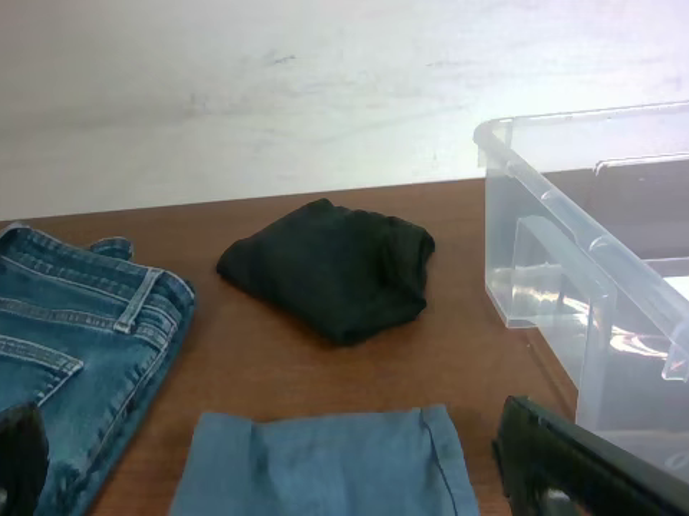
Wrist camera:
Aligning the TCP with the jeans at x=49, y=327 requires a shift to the left.
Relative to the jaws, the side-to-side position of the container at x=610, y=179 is 261 mm to the right.
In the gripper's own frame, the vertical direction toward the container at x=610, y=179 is down.
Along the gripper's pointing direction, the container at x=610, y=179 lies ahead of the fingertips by 281 mm.
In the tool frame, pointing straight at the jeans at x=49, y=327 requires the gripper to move down.
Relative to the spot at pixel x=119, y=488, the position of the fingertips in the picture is higher.
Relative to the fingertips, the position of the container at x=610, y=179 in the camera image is higher.
